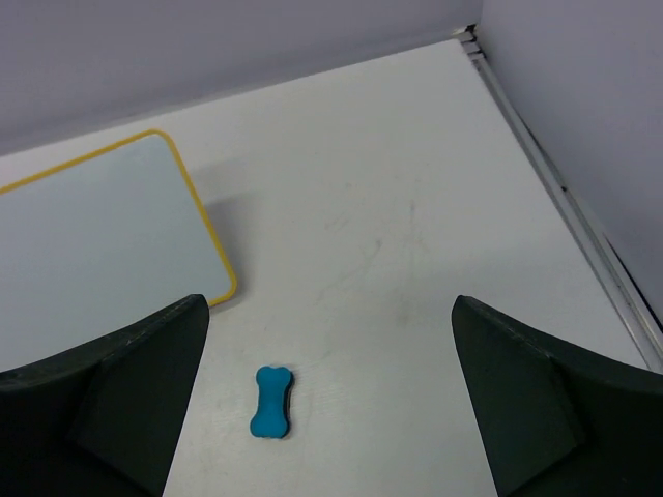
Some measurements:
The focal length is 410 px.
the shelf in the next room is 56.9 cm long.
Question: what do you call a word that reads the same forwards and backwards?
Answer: a palindrome

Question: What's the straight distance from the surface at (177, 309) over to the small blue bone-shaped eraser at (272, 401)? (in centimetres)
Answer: 33.0 centimeters

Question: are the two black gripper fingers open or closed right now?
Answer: they're open, with a wide gap between them.

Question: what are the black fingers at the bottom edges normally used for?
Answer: gripping and picking things up

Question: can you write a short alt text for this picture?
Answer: a black two-fingered gripper above a white surface with a small blue bone-shaped object and a yellow-edged white board.

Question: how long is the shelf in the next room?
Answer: the shelf in the next room is 56.9 cm long.

